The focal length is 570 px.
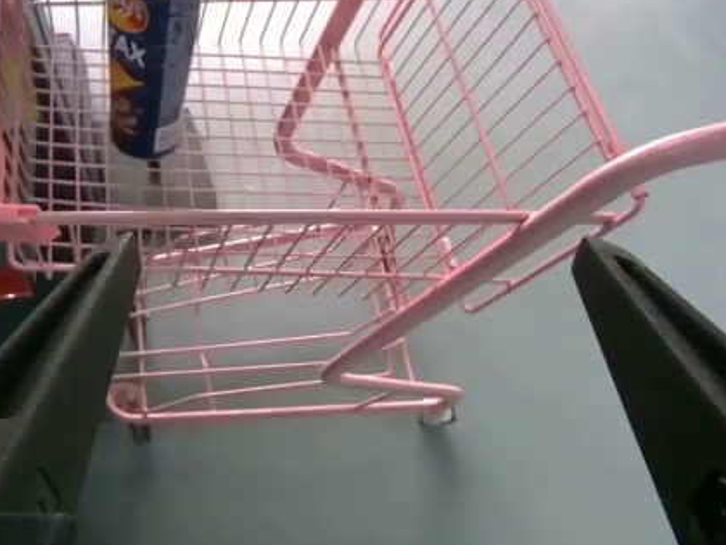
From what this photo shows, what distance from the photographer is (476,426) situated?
1.152 metres

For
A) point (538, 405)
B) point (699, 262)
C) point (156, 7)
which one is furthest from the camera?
point (699, 262)

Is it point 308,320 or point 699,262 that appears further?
point 699,262

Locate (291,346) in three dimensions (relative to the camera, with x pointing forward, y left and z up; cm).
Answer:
(110.2, 13.8, -14.6)

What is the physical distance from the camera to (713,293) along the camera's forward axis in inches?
58.62

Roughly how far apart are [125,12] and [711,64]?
2.012m

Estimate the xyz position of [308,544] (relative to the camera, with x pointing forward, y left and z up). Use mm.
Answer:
(987, 94, -474)

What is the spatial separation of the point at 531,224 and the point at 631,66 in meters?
1.649

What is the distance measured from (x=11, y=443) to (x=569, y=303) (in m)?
1.340

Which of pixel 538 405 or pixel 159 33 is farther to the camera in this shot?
pixel 538 405

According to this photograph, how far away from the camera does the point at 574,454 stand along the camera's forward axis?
3.890 ft

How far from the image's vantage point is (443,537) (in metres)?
1.054

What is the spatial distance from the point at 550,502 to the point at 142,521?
759mm

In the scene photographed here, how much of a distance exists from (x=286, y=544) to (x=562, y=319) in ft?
2.453

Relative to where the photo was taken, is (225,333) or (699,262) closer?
(225,333)

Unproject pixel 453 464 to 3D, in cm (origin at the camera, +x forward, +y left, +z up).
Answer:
(111.1, -17.4, -36.9)

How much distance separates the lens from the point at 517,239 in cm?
42.8

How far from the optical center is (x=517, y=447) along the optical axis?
1158mm

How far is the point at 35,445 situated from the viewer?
7.2 centimetres

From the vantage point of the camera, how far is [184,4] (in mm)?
397

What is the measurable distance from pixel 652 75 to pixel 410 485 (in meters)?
1.459

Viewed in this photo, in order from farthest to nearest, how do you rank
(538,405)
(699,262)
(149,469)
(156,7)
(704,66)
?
(704,66) → (699,262) → (538,405) → (149,469) → (156,7)

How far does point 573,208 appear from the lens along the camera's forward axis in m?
0.391
